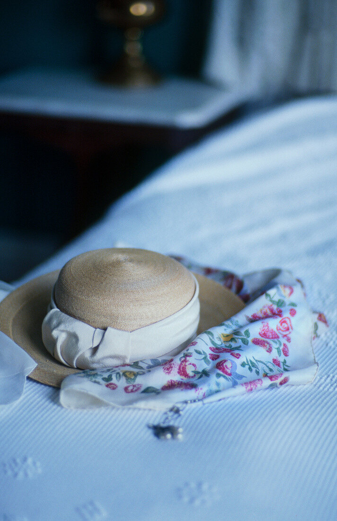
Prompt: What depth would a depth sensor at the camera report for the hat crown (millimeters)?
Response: 869 millimetres.

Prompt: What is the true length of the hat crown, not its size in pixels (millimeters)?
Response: 159 millimetres.

